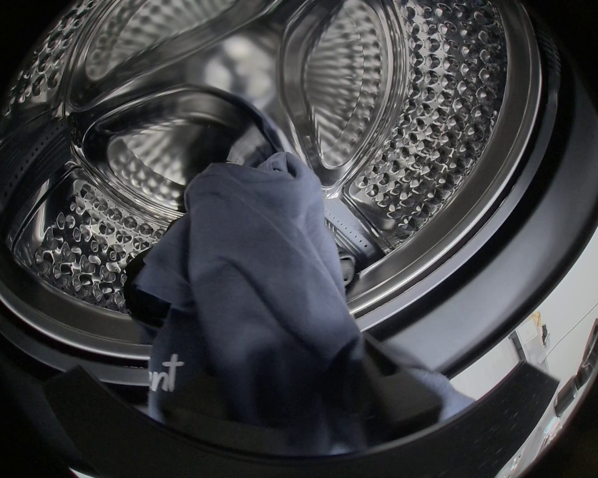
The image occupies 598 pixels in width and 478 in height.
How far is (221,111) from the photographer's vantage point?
6.24 inches

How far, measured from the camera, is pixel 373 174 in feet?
0.865

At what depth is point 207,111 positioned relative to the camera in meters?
0.152

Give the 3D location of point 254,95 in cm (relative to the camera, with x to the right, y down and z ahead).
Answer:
(-5.2, -16.9, 14.7)

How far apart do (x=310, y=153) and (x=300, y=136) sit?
36 mm

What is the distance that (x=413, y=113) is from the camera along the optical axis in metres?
0.188

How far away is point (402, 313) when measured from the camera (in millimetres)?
95

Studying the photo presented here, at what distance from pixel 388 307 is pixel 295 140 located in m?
0.232

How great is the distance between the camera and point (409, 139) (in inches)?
8.16

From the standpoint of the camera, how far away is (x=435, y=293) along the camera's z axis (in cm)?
8.9

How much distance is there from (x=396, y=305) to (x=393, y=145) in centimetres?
26.5

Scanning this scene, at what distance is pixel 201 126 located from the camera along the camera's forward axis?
0.541 ft

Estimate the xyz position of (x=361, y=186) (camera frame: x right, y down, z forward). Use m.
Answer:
(0.117, -0.097, 0.282)

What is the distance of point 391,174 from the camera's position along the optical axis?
24.1cm

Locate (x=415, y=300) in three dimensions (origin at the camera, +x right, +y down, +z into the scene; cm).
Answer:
(8.2, 4.3, 9.4)
